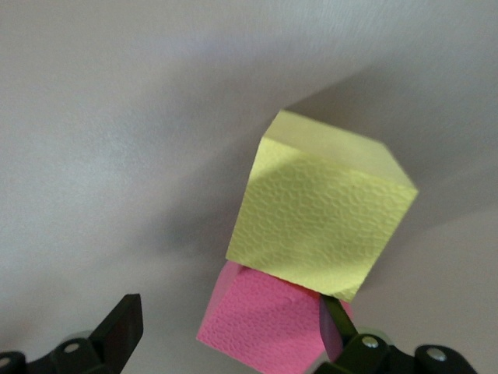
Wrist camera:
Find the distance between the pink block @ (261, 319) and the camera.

Roughly 15.4 centimeters.

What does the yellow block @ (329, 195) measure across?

Roughly 6.1 centimeters.

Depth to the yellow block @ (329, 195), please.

Roughly 11.7 centimeters.

